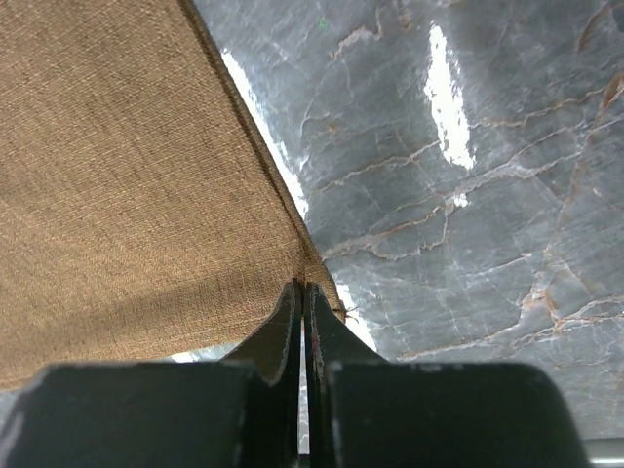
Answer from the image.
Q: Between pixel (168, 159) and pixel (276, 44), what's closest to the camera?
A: pixel (276, 44)
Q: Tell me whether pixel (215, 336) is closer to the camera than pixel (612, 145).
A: No
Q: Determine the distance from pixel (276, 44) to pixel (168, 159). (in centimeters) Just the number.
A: 5.5
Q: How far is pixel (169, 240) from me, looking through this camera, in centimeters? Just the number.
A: 15.5
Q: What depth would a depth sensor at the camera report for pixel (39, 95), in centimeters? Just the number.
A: 12.9
